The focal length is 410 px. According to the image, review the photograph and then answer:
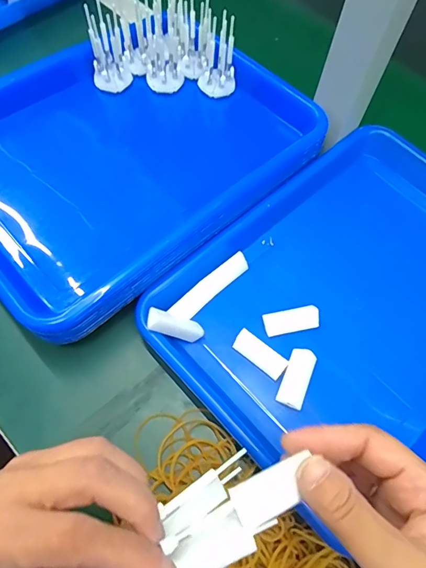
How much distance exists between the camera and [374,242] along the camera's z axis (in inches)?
16.24

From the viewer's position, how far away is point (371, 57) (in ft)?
1.106

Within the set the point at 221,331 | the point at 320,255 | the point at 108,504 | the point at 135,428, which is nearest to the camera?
the point at 108,504

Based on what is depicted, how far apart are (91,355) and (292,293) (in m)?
0.190

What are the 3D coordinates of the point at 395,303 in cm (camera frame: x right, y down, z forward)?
(17.5, 1.8, 39.0)

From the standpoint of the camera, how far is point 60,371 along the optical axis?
0.335m

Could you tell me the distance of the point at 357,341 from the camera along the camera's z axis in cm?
37.3

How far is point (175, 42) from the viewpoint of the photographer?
41.4 centimetres

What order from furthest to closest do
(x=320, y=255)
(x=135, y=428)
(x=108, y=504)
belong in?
(x=320, y=255), (x=135, y=428), (x=108, y=504)

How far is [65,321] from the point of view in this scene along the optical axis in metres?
0.293

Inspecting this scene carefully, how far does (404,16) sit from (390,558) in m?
0.369

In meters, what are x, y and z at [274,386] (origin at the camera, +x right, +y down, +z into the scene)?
(0.050, 0.082, 0.328)

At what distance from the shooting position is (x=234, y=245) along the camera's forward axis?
372 mm

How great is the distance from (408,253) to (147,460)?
311 mm

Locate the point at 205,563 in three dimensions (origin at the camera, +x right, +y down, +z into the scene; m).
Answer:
(-0.004, 0.131, 0.191)

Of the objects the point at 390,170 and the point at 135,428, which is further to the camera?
the point at 390,170

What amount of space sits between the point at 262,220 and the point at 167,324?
136 millimetres

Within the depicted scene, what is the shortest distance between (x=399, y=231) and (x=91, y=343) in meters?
0.317

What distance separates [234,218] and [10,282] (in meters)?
0.195

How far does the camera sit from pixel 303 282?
15.46 inches

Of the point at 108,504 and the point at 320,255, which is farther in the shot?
the point at 320,255

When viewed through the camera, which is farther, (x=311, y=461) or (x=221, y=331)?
(x=221, y=331)

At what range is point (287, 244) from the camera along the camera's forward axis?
15.71 inches
